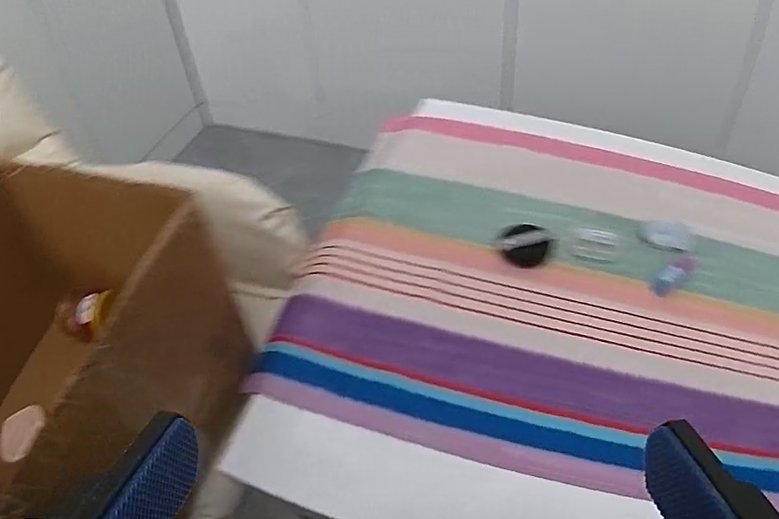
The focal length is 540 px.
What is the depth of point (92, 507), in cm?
7.0
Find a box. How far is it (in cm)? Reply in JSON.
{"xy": [67, 283], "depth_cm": 54.3}
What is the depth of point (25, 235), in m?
0.48
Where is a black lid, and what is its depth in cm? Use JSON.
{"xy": [525, 244], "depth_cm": 51.8}
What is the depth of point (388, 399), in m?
0.44
